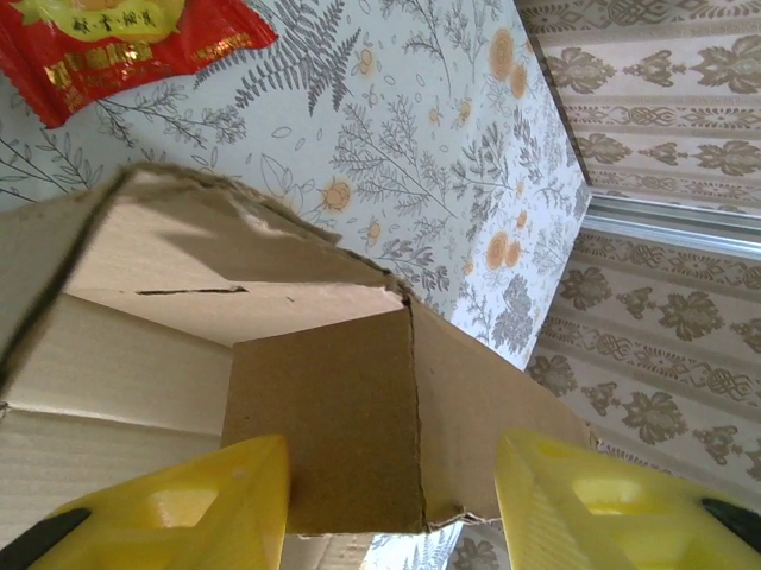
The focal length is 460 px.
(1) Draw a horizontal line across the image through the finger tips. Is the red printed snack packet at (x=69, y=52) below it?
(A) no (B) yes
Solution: A
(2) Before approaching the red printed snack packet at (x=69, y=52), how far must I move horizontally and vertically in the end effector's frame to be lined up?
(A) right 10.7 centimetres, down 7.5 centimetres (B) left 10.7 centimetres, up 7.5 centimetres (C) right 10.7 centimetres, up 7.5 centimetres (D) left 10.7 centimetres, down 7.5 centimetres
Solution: B
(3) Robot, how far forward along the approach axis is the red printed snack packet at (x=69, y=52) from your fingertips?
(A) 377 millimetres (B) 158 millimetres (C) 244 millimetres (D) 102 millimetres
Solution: D
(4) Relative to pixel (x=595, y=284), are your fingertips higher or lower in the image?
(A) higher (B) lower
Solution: B
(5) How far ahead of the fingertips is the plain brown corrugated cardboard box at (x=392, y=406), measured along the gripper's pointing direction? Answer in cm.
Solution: 0.6 centimetres.
